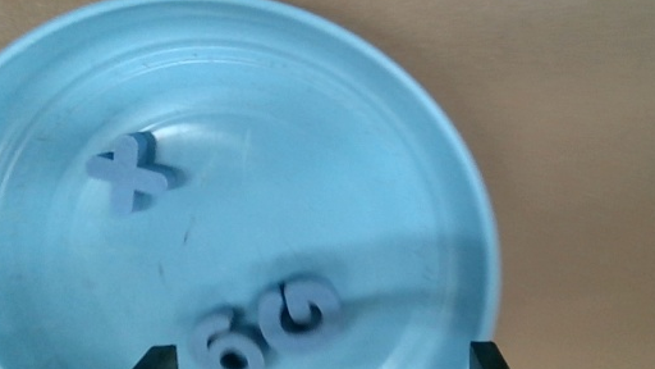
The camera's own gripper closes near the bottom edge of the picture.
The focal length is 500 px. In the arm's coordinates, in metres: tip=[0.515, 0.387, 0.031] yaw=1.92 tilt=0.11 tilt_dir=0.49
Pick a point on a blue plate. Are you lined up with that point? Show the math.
Blue plate: at (366, 121)
Spot straight below the gripper: (327, 310)
Gap right in the image ≈ 0.015 m
Gap up in the image ≈ 0.073 m
Image right, in the arm's axes = (cos(yaw), sin(yaw)) = (cos(1.92), sin(1.92)) = (-0.342, 0.940)
Image up, in the arm's axes = (-sin(yaw), cos(yaw)) = (-0.940, -0.342)
Move = gap right * image right + gap up * image up = 0.015 * (-0.342, 0.940) + 0.073 * (-0.940, -0.342) = (-0.074, -0.011) m
Goal = tip + move = (0.515, 0.387) + (-0.074, -0.011) = (0.441, 0.376) m
Distance to move = sqrt((-0.074)^2 + (-0.011)^2) = 0.075 m
Lined up (within 0.02 m)? 0.075 >= 0.02, so no
